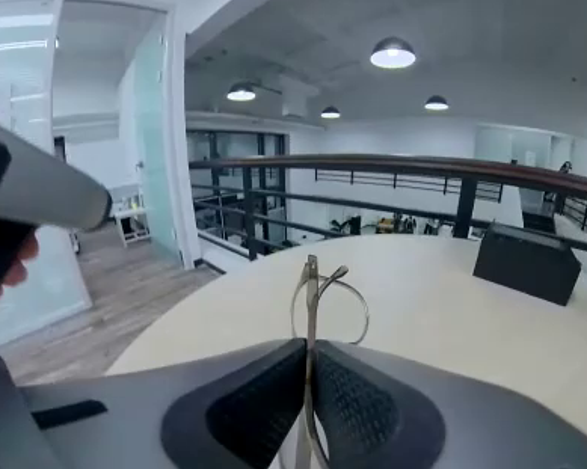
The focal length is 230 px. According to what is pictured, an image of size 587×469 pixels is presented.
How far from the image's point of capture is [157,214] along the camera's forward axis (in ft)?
7.418

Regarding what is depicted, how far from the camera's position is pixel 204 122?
4779 mm

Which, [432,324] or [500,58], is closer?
[432,324]

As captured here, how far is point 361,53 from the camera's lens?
3.949 metres

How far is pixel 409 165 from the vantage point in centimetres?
83.1

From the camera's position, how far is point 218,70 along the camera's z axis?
13.734 ft

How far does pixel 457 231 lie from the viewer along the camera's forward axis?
2.465 ft

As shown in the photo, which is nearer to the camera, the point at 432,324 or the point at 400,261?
the point at 432,324

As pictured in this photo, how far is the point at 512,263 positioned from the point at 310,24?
15.146 ft

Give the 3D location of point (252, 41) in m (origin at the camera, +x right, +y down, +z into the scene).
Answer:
(-0.850, -3.667, 3.566)

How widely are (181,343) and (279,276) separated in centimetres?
21.6

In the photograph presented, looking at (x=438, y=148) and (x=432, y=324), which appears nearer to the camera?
(x=432, y=324)

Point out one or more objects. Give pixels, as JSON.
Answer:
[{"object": "glasses", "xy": [310, 291]}]

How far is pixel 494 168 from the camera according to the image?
2.034 feet

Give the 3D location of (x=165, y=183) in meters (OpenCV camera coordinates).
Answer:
(-1.152, -0.453, 1.900)

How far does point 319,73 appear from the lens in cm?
496.1

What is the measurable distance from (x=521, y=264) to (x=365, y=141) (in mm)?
6751

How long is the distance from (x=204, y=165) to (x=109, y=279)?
4.966ft
